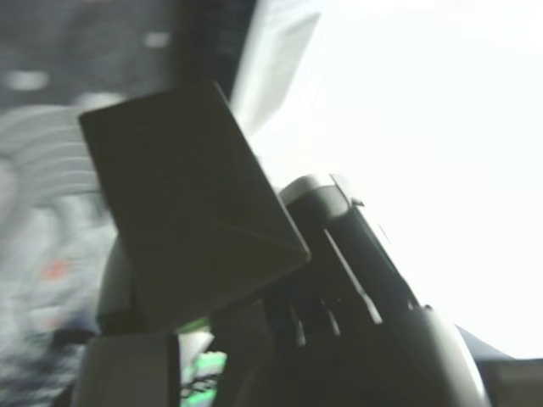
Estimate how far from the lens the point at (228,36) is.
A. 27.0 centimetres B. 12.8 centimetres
B
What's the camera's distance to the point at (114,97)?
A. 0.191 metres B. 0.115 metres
B
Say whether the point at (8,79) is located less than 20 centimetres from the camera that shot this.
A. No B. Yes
B
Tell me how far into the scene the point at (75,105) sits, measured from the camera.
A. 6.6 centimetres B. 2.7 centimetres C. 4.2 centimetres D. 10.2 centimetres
D
